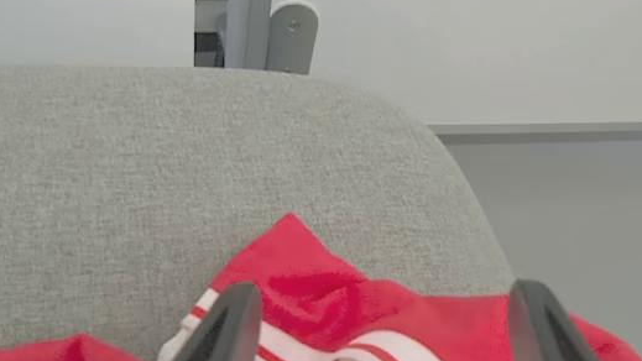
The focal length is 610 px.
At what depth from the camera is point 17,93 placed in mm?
337

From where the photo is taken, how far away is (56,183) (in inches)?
11.77

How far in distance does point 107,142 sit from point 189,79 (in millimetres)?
74

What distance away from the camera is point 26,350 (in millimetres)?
206

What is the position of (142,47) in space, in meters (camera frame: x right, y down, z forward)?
(-0.140, -0.105, 0.500)

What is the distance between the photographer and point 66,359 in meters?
0.20

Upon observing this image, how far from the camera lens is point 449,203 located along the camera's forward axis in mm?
357

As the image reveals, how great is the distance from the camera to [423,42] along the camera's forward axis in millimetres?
666

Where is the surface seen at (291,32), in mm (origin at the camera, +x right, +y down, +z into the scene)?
(-28, -142, 599)

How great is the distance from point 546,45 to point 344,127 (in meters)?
0.45

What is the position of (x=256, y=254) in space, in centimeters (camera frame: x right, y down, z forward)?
(-2.7, 3.1, 26.2)

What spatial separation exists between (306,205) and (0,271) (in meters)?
0.14

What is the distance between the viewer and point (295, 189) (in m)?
0.33

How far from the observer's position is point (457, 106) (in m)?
0.76

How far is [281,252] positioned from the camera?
26.4 cm
